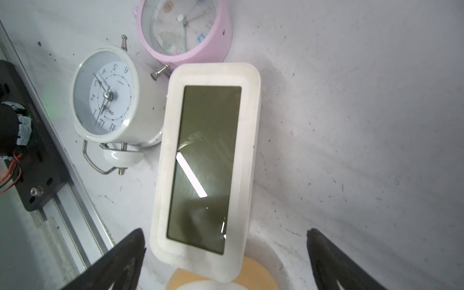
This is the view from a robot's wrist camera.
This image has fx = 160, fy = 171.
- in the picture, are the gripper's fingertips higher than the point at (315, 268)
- Yes.
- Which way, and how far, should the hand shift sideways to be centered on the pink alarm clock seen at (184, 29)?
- 4.1 centimetres left.
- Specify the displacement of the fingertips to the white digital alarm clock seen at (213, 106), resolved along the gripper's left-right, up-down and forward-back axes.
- 1.0 centimetres left, 5.9 centimetres up and 5.2 centimetres forward.
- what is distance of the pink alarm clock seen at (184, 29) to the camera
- 15.2 centimetres.
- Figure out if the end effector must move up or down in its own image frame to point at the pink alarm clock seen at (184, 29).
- Up.
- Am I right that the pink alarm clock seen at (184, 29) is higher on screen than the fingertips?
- Yes.
